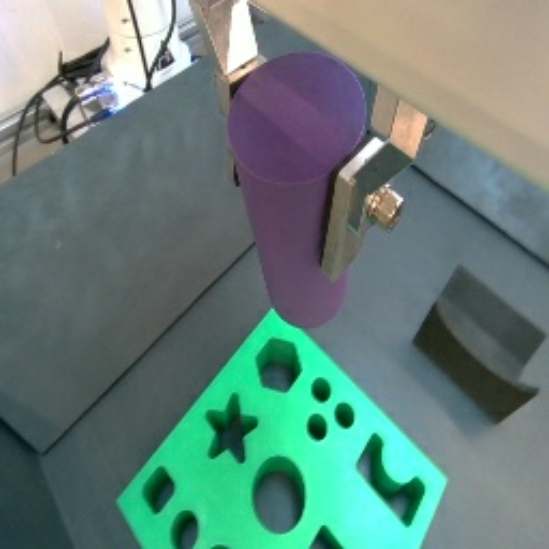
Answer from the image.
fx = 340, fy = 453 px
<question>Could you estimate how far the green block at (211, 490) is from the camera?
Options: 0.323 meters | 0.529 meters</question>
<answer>0.323 meters</answer>
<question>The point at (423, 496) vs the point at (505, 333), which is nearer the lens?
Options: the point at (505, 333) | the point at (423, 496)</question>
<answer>the point at (423, 496)</answer>
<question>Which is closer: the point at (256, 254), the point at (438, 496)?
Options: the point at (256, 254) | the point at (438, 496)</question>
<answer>the point at (438, 496)</answer>
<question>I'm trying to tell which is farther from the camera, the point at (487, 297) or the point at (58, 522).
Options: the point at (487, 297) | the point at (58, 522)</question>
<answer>the point at (487, 297)</answer>
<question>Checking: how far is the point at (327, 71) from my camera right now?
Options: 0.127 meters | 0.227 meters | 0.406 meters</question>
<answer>0.127 meters</answer>
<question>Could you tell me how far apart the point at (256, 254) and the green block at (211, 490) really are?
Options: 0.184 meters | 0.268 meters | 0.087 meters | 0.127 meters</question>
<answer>0.268 meters</answer>
